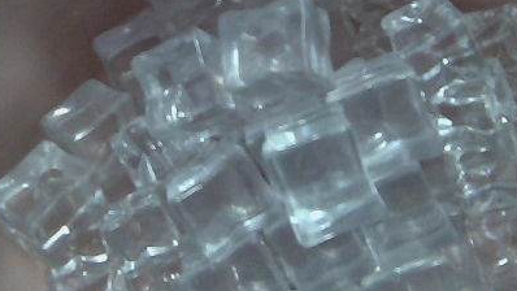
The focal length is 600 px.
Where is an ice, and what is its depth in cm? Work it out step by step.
Pixel: (273, 44)
Endpoints: (224, 68), (328, 36)
Size in pixels = sqrt((328 - 224)**2 + (68 - 36)**2) = 109 px
Actual size ~ 2.8 cm
Distance = focal length * actual size / size in pixels = 600 * 2.8 / 109 = 15.4 cm
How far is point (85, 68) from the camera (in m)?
0.177
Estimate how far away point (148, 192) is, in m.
0.167
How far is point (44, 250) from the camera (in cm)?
17.0
